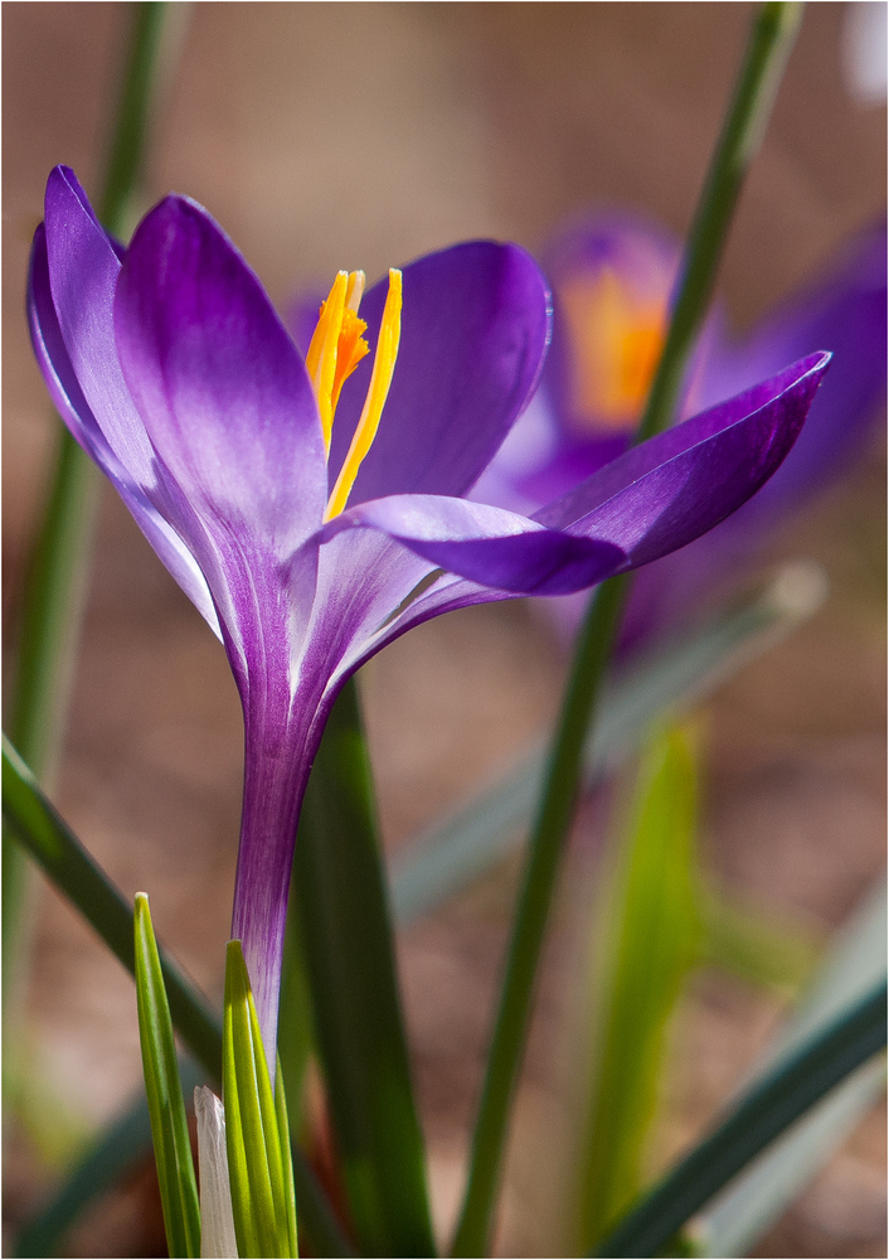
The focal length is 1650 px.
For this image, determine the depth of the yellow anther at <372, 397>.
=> 0.127 meters
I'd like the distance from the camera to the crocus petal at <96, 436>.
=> 0.121 meters
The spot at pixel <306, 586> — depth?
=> 0.116 meters
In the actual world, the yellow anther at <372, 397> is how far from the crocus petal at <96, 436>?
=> 0.021 meters
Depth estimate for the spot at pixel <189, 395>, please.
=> 0.107 meters
